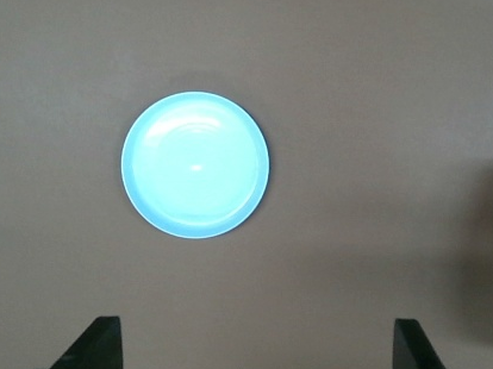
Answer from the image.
how wide would u say the blue plate @ (197, 164) is
Measure in meters. Use a full sentence. Answer: The width of the blue plate @ (197, 164) is 0.187 m.
So how far away from us is the blue plate @ (197, 164) in this picture? Measure in meters. Use a full sentence. Answer: The distance from the camera to the blue plate @ (197, 164) is 0.592 m.
